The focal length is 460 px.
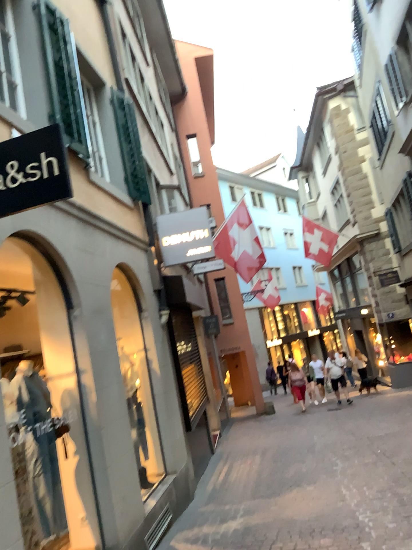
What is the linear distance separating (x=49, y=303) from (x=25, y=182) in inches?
77.3

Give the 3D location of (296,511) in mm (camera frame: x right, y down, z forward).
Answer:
(904, 2401, 4555)

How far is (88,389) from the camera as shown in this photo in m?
3.94

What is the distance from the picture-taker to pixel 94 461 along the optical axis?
3.85 m

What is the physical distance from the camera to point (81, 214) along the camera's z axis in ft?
14.5

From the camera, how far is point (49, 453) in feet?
11.3

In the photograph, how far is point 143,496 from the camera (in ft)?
14.7

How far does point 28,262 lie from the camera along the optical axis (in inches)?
160

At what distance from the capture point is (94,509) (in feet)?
12.6

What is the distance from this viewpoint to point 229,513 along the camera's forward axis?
15.9 feet

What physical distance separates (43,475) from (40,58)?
3709mm

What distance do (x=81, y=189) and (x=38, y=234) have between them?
3.52 ft

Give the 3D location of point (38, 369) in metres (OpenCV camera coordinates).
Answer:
(-1.46, 0.88, 4.03)

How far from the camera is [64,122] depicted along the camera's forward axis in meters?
4.45

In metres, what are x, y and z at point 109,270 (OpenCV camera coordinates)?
(-1.02, 0.02, 4.91)
